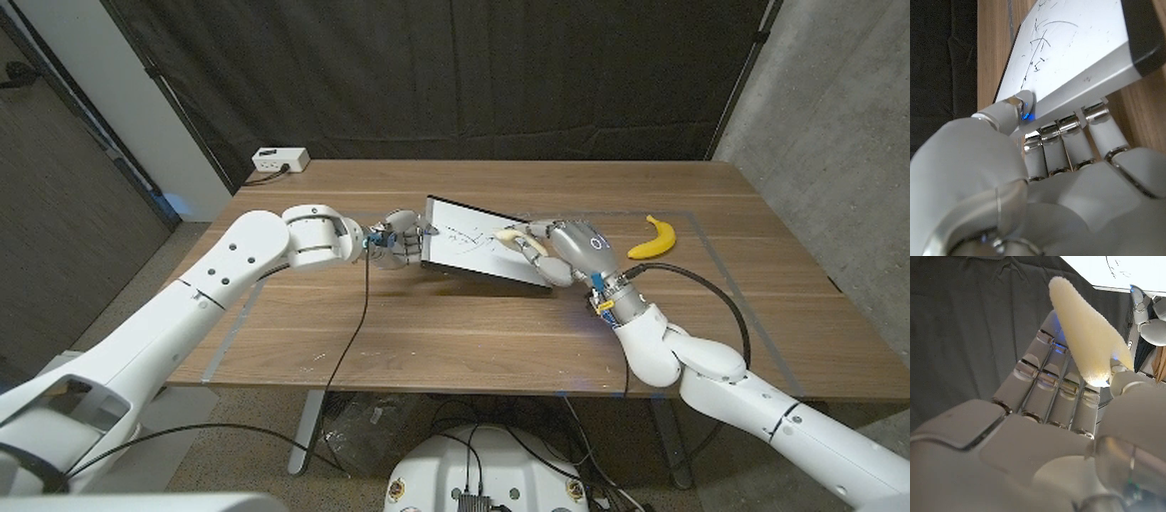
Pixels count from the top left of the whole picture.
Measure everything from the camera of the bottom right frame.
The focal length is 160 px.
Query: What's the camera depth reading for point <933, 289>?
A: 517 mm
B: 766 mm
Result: A
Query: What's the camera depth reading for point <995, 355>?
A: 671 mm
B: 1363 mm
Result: A
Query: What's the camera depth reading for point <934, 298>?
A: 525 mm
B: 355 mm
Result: A
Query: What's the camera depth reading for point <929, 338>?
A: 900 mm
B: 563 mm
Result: B
